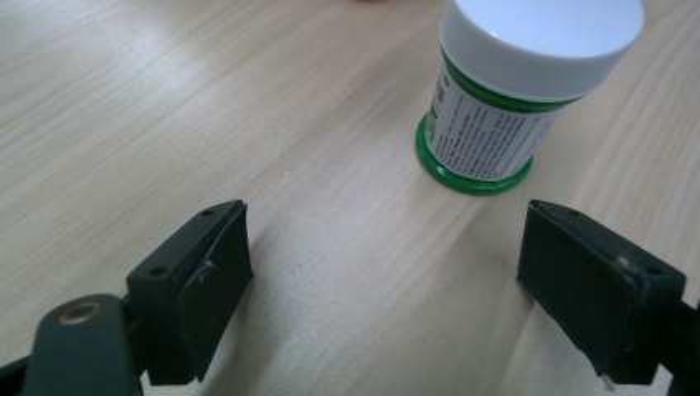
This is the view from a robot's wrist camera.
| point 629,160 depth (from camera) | 5 in. |
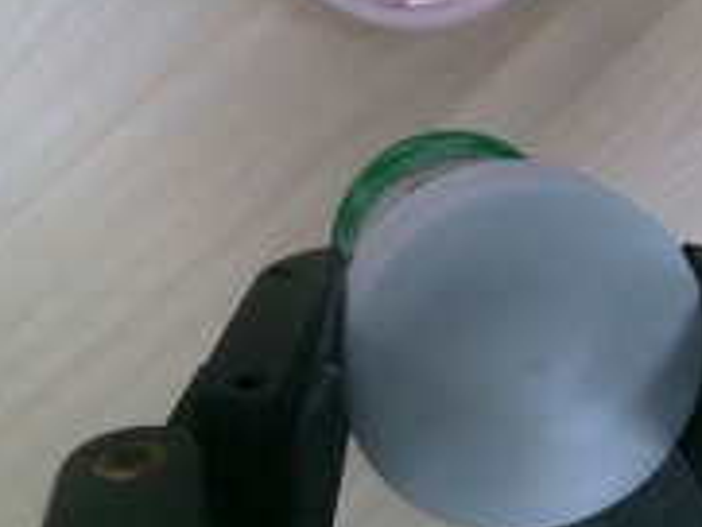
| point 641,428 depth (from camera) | 3 in. |
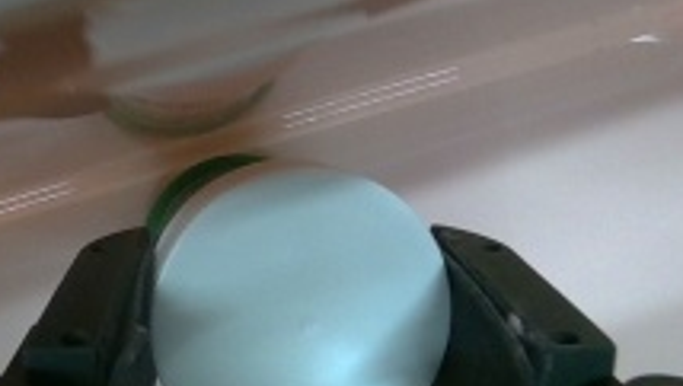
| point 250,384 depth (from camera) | 3 in. |
